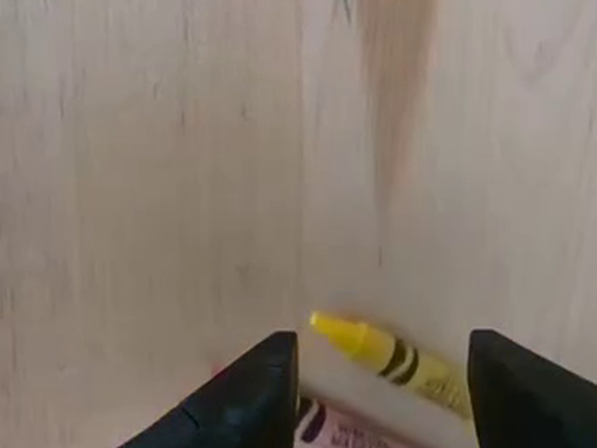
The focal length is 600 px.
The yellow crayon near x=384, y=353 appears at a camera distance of 13.1 cm.
